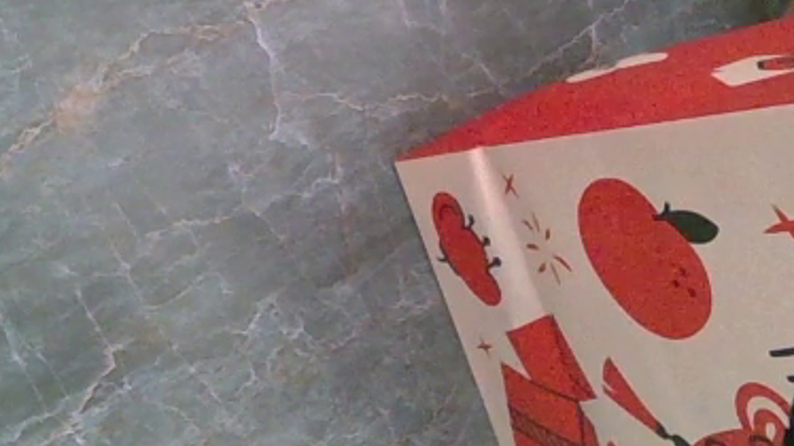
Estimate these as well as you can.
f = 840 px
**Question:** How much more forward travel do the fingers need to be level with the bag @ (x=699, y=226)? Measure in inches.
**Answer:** 2.9 in.

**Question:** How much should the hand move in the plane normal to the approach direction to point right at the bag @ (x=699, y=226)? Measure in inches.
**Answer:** Right 2.6 in / down 0.9 in.

